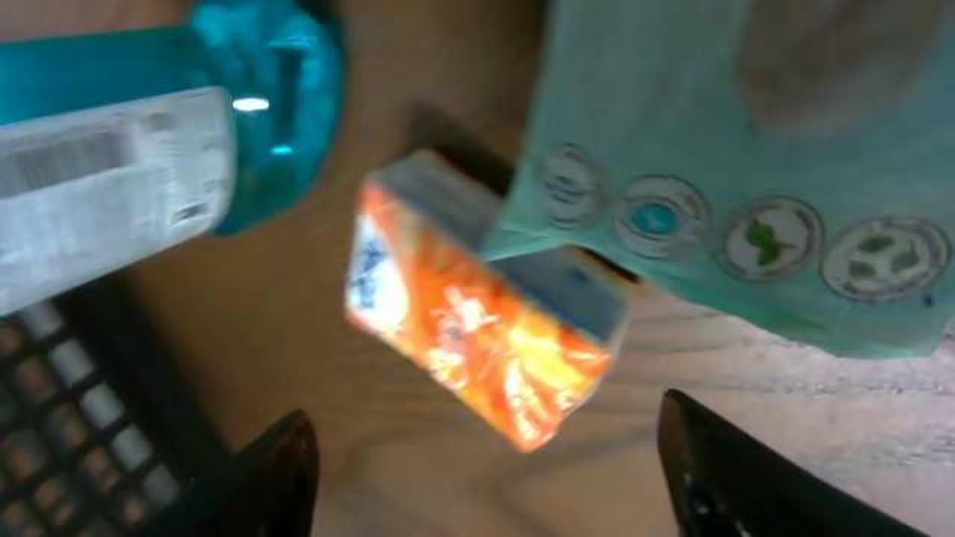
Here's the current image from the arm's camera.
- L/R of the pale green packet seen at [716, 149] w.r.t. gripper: Right.
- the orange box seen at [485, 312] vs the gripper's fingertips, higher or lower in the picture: Higher.
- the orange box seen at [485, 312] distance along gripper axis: 3 cm.
